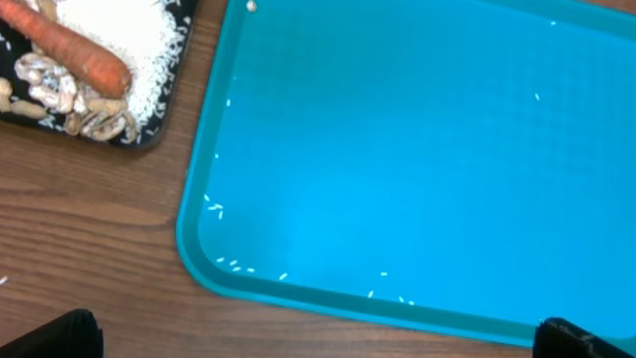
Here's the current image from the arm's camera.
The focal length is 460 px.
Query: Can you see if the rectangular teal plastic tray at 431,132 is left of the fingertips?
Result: no
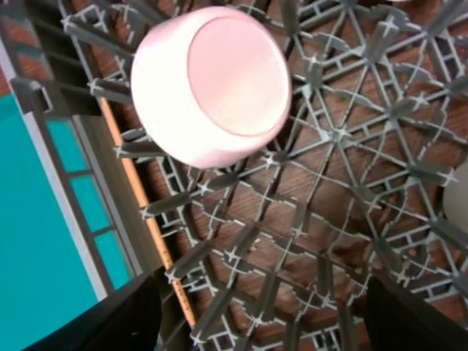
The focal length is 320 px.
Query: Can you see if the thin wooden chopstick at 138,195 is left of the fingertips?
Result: yes
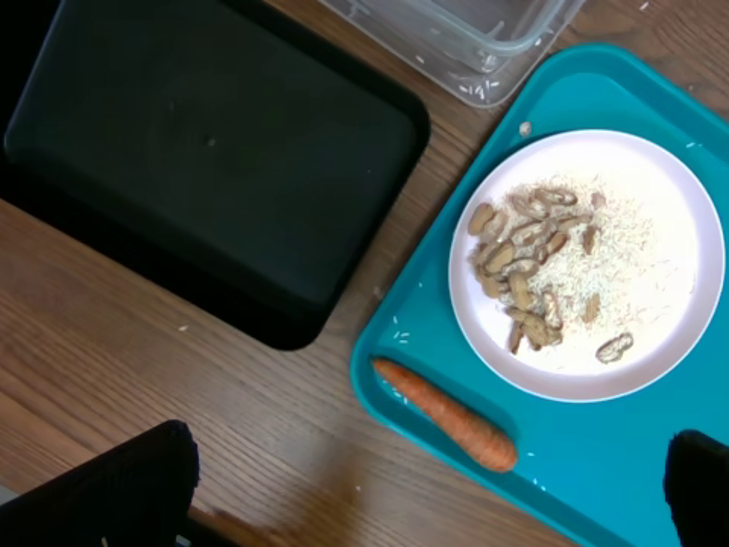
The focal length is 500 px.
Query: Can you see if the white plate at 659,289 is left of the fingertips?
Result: no
